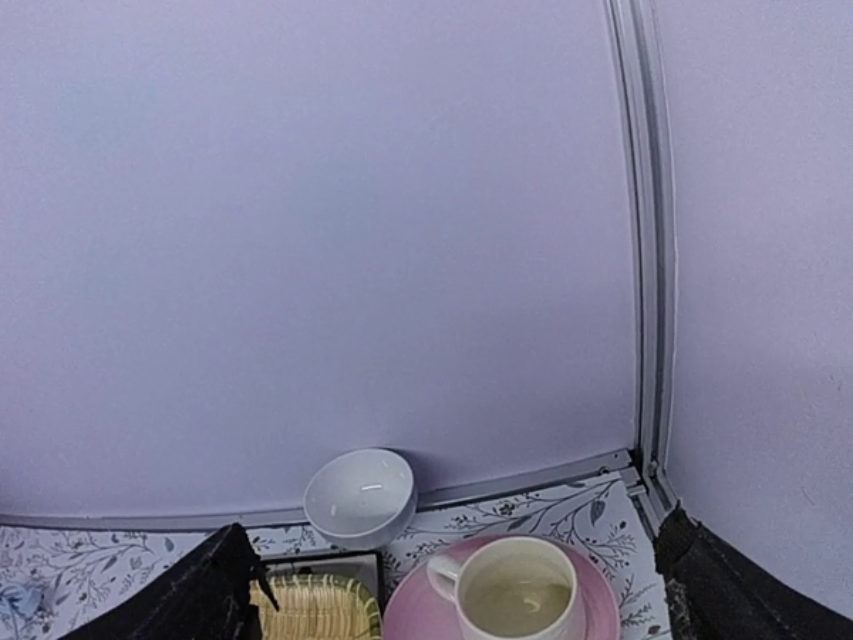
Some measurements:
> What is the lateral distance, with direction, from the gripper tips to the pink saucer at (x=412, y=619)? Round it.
3 centimeters left.
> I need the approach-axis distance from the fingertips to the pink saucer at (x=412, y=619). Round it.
15 centimeters.
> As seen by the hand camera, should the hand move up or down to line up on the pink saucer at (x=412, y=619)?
Down.
